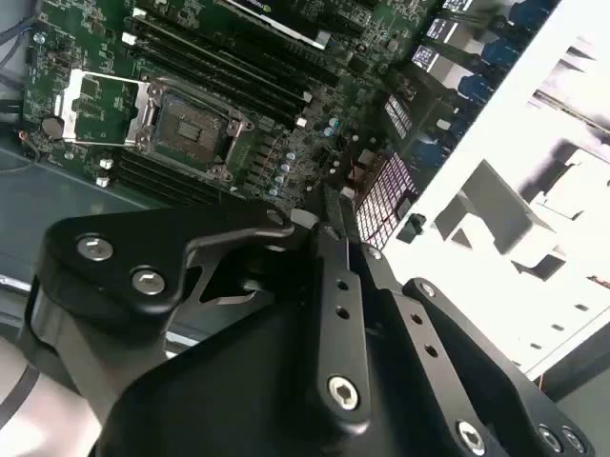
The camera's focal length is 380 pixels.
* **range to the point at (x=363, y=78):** 32 cm
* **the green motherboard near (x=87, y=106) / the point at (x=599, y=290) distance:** 59 cm
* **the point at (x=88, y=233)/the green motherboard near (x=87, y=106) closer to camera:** The point at (x=88, y=233)
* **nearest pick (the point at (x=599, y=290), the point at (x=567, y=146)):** The point at (x=567, y=146)
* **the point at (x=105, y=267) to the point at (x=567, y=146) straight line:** 41 cm
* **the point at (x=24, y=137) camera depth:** 33 cm
